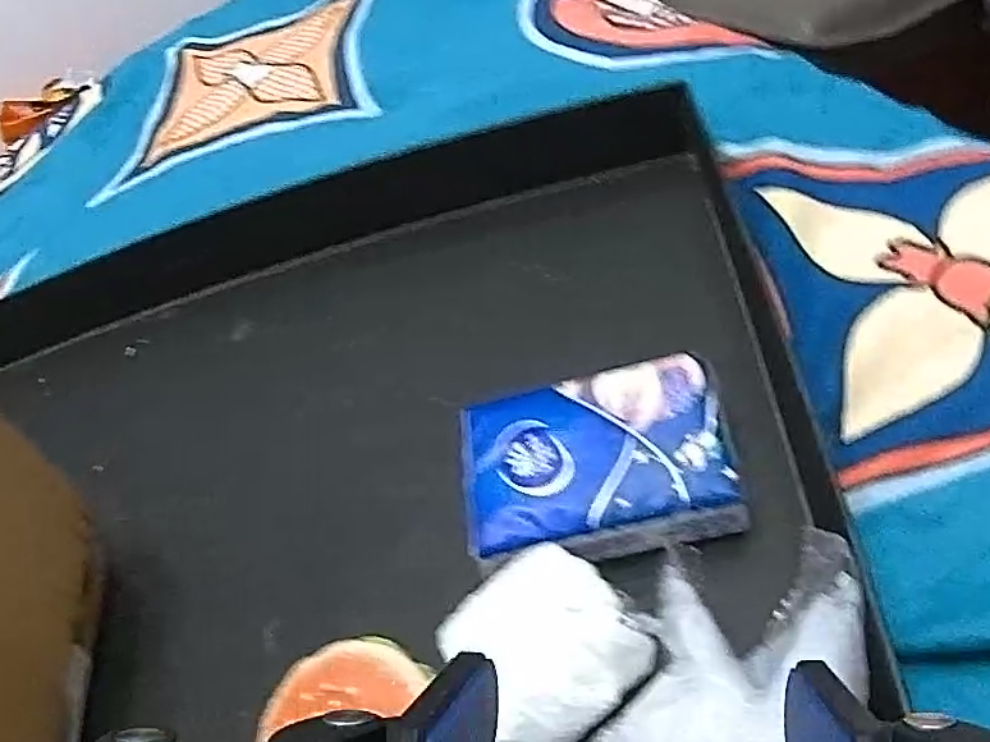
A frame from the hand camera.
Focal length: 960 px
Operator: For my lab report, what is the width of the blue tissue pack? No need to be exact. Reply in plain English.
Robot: About 69 mm, judging by the image.
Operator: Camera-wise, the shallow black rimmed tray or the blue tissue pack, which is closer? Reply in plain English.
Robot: That would be the blue tissue pack.
